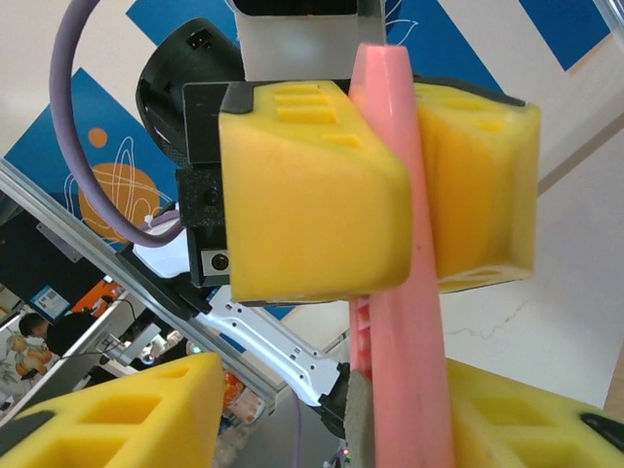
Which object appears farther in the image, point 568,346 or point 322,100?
point 568,346

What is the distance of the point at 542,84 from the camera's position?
721 mm

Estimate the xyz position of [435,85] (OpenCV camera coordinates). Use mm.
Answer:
(30, -35, 90)

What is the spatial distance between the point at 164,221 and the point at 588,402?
0.493 metres

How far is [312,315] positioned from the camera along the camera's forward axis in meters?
0.851

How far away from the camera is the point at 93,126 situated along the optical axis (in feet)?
2.241

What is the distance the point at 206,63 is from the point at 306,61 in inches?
2.64

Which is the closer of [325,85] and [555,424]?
[555,424]

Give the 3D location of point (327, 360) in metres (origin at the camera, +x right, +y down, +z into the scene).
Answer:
(0.022, 0.167, 0.507)

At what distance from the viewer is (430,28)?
2.226 ft

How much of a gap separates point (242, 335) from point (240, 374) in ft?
1.392

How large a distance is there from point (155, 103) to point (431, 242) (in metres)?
0.177

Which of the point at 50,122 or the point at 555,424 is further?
the point at 50,122

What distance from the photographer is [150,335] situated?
2.976 feet

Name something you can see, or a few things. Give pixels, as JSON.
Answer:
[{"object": "pink box cutter", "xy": [402, 293]}]

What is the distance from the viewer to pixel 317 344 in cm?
87.4

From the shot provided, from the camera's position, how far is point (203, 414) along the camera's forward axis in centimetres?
7.9

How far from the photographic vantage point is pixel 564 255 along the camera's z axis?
1.883 feet
